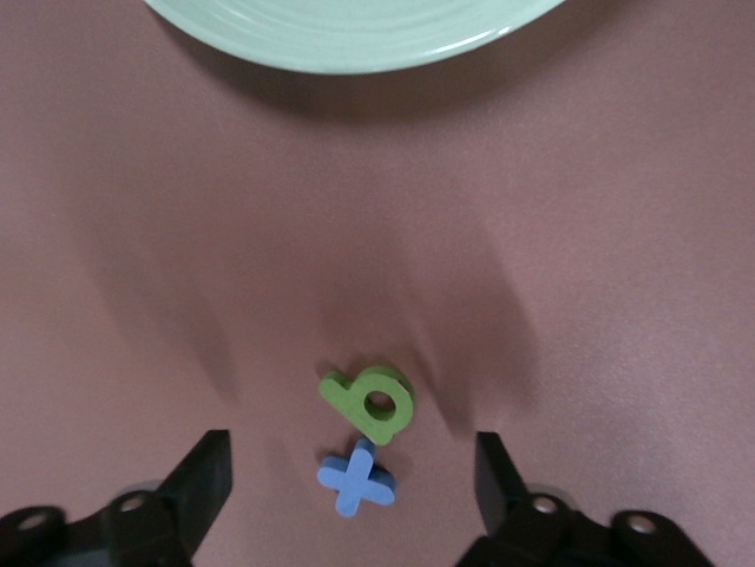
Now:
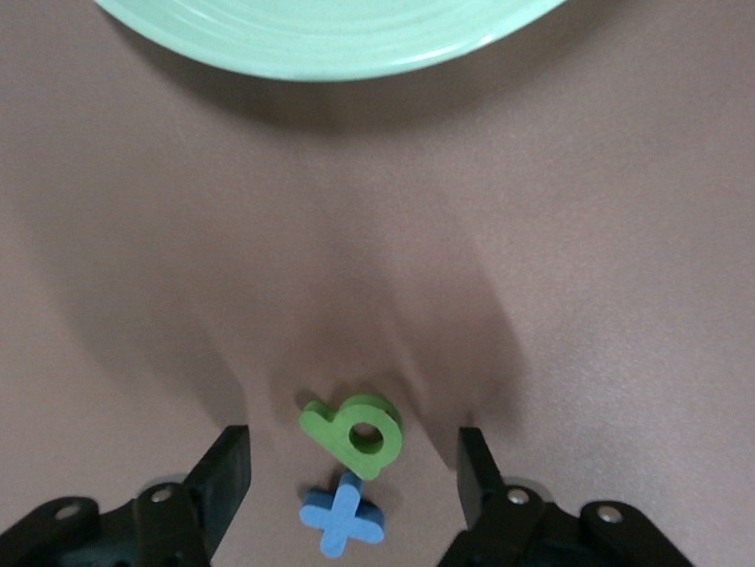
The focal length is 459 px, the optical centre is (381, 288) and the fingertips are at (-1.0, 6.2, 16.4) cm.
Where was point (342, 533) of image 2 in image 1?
[356, 494]
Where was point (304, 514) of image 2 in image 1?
[322, 475]
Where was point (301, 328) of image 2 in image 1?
[322, 303]
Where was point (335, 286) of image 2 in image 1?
[354, 264]
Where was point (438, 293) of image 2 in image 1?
[450, 272]
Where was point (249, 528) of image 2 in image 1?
[272, 487]
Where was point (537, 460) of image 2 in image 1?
[540, 433]
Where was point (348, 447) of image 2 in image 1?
[363, 413]
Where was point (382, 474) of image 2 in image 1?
[394, 440]
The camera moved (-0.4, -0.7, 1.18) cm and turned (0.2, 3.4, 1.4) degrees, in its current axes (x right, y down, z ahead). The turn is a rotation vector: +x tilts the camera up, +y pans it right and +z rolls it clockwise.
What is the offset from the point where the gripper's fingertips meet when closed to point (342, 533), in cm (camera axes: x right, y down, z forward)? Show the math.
Match in image 1: (356, 494)
Lens distortion: small
Corrected for the turn = (356, 494) rotated by (-0.2, -3.4, -1.4) degrees = (334, 498)
Parallax in y = 498 − 533 = -35 px
Pixels from centre = 498 − 288 = 210 px
Depth = (focal length × move down − pixels from centre × move ahead) / parallax = (459 × (-0.7) − 210 × 1.18) / (-35) = (-321.3 − 247.8) / (-35) = -569.1 / (-35) = 16.3 cm
Right of the camera = (x − centre x) × depth / focal length = (342 − 381) × 16.3 / 459 = -1.4 cm
Down from the camera = (y − centre y) × depth / focal length = (533 − 288) × 16.3 / 459 = 8.7 cm
From the fingertips = (right, down, depth) − fingertips = (-1.4, 8.7, 16.3) − (-1.0, 6.2, 16.4) = (-0.4, 2.5, -0.1) cm
Is that point where the fingertips would close? no
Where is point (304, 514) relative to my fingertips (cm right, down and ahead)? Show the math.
Match in image 1: (322, 475)
Lens distortion: small
Corrected for the turn = (322, 475) rotated by (-0.2, -3.4, -1.4) degrees = (299, 480)
Parallax in y = 480 − 514 = -34 px
Pixels from centre = 480 − 288 = 192 px
Depth = (focal length × move down − pixels from centre × move ahead) / parallax = (459 × (-0.7) − 192 × 1.18) / (-34) = (-321.3 − 226.56) / (-34) = -547.86 / (-34) = 16.1 cm
Right of the camera = (x − centre x) × depth / focal length = (304 − 381) × 16.1 / 459 = -2.7 cm
Down from the camera = (y − centre y) × depth / focal length = (514 − 288) × 16.1 / 459 = 7.9 cm
From the fingertips = (right, down, depth) − fingertips = (-2.7, 7.9, 16.1) − (-1.0, 6.2, 16.4) = (-1.7, 1.7, -0.3) cm
Is that point where the fingertips would close? maybe
